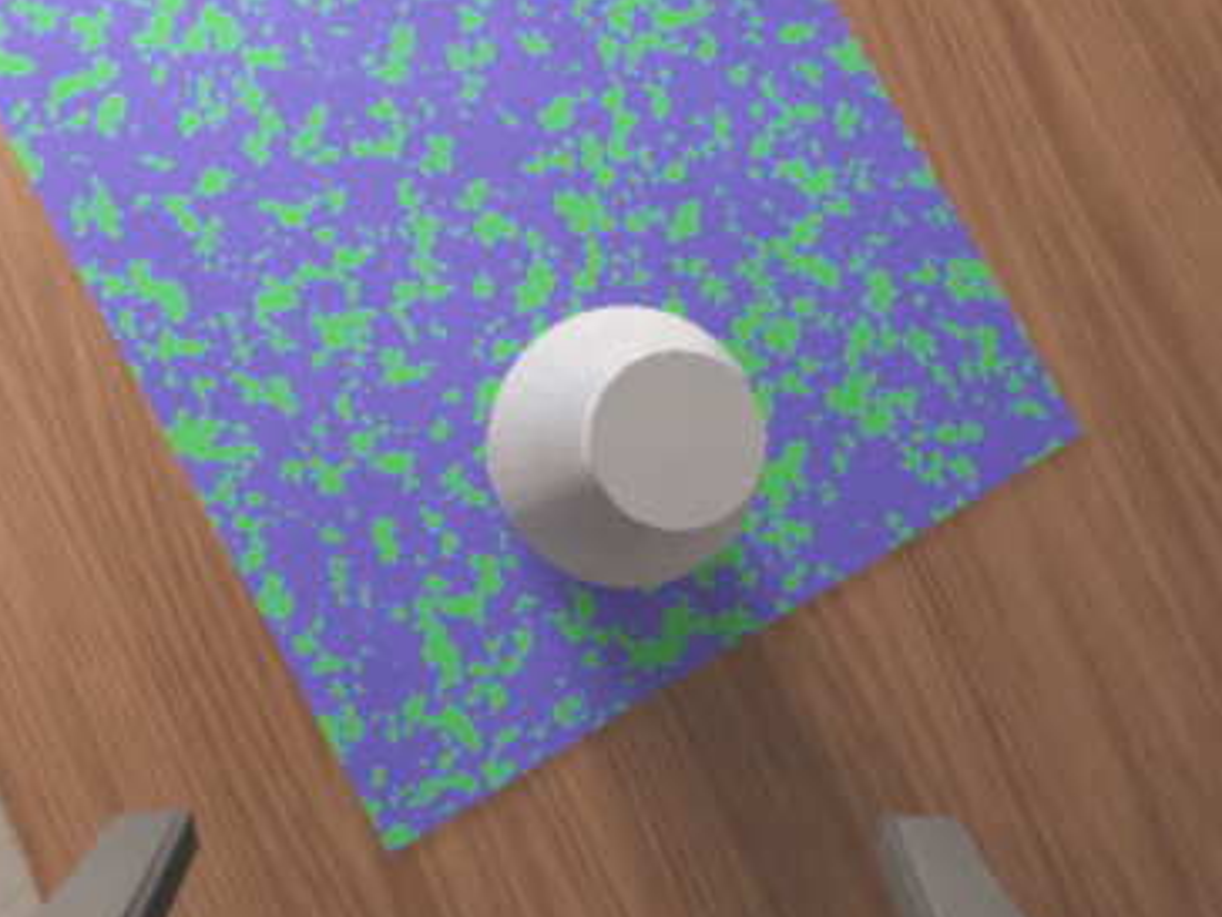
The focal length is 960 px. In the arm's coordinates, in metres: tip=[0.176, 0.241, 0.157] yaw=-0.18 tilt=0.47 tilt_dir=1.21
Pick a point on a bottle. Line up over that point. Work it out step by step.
Bottle: at (639, 448)
Where the gripper would land: (501, 560)
Gap right in the picture ≈ 0.020 m
Gap up in the picture ≈ 0.037 m
Picture right, in the arm's axes = (cos(yaw), sin(yaw)) = (cos(-0.18), sin(-0.18)) = (0.984, -0.179)
Picture up, in the arm's axes = (-sin(yaw), cos(yaw)) = (0.179, 0.984)
Move = gap right · picture right + gap up · picture up = 0.020 · (0.984, -0.179) + 0.037 · (0.179, 0.984) = (0.026, 0.033) m
Goal = tip + move = (0.176, 0.241) + (0.026, 0.033) = (0.202, 0.274) m
Distance to move = √(0.026² + 0.033²) = 0.042 m
Lined up to begin with (within 0.02 m)? 0.042 ≥ 0.02, so no
